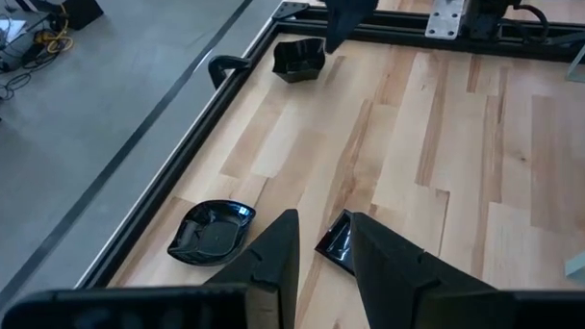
In terms of distance to the camera, which is greater: the point at [227, 152] or the small square dish at [334, 245]?
[A] the small square dish at [334, 245] [B] the point at [227, 152]
B
Estimate depth: the point at [407, 215].
[A] 18 cm [B] 37 cm
B
How much distance separates the camera from the point at [79, 63]?
[A] 235 cm [B] 114 cm
A
In terms of distance from the camera, by what margin does the point at [1, 189] exceed the point at [379, 43]?
[A] 75 cm [B] 115 cm [C] 32 cm [D] 49 cm
B
Check if the point at [200, 102] is closer to camera than the point at [232, 299].
[A] No [B] Yes
A
